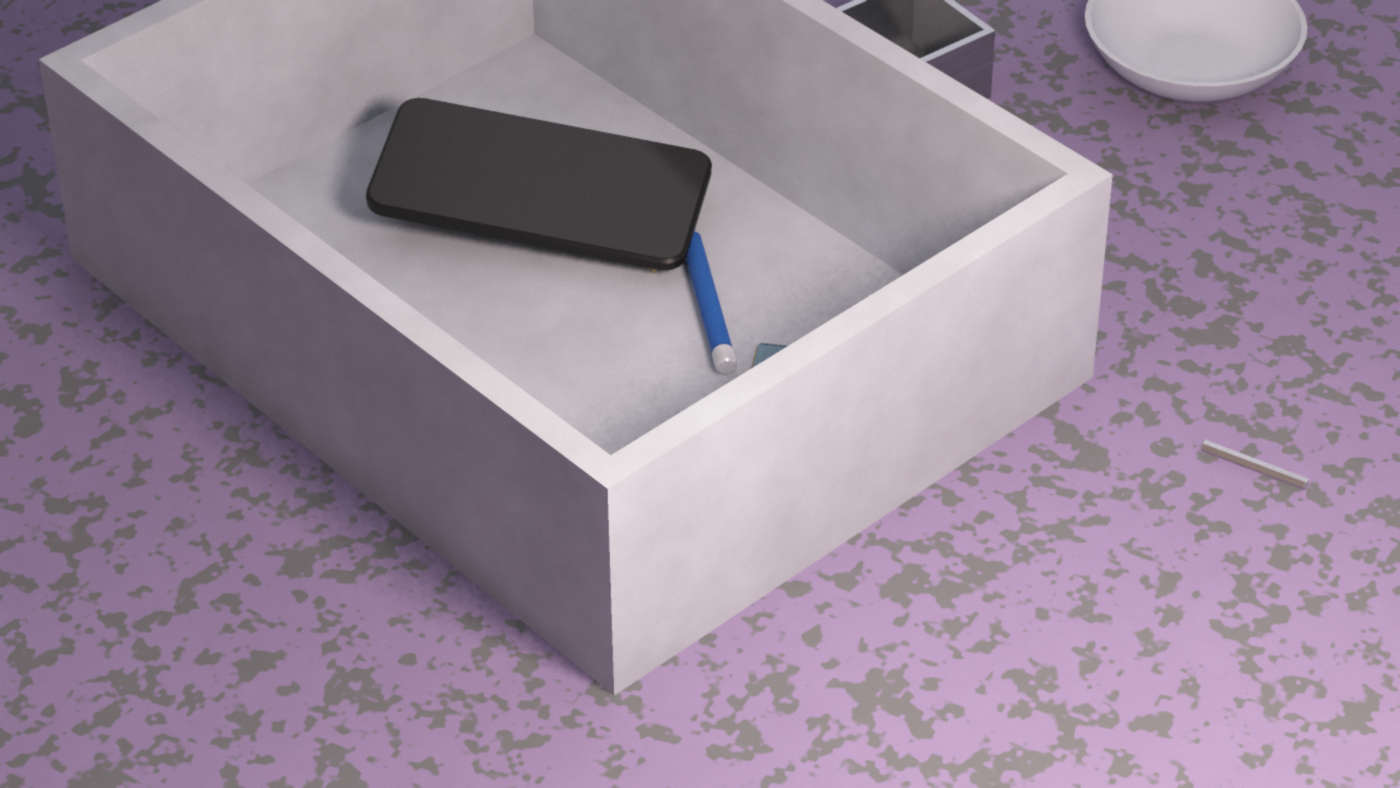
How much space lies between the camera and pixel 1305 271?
1622 mm

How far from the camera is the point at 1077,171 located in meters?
1.486

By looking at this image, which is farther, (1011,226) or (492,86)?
(492,86)

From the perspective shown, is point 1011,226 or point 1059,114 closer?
point 1011,226

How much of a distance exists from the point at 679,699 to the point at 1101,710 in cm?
17.8

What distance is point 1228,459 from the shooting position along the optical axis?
1.517 meters

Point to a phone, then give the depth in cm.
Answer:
[540,183], 163.1 cm

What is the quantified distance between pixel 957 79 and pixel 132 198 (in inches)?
16.95

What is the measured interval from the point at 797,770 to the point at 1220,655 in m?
0.194

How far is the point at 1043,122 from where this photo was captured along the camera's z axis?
171.3cm

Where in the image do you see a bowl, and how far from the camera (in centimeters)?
(1197, 43), 175.7 centimeters

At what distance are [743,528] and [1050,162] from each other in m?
0.224

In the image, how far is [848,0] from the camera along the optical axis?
1.795 metres

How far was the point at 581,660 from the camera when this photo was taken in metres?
1.420

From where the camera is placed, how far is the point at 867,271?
5.310ft

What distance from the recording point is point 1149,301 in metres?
1.605

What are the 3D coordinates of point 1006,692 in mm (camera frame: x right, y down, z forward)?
(130, 126, 1413)

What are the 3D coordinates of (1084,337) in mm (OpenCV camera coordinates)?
(178, -26, 1540)

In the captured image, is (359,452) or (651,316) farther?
(651,316)
